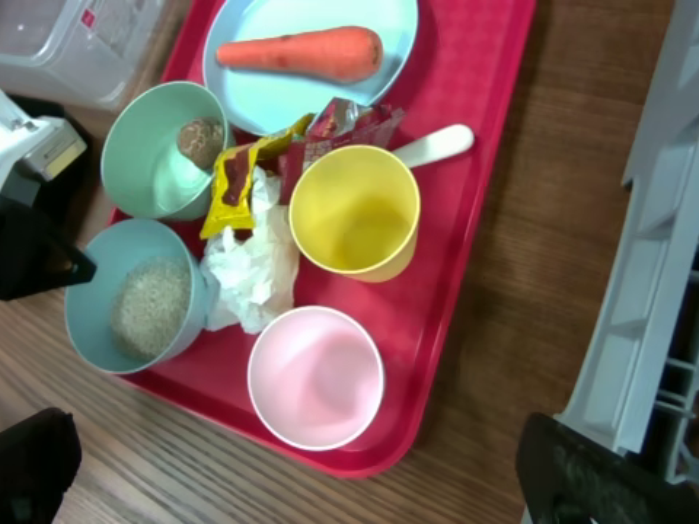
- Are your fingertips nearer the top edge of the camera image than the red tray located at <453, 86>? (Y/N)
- N
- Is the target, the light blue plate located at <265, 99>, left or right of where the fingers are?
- Left
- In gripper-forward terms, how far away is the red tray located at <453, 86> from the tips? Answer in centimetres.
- Around 30.7 cm
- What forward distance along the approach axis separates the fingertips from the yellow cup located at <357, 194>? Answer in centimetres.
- Around 23.2 cm
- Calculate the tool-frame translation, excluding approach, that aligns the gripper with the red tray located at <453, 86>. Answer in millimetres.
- 120 mm right, then 44 mm up
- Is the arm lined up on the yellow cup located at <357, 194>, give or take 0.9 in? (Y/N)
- N
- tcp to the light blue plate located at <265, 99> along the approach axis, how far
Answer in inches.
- Around 14.0 in
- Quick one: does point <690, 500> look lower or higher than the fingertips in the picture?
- Lower
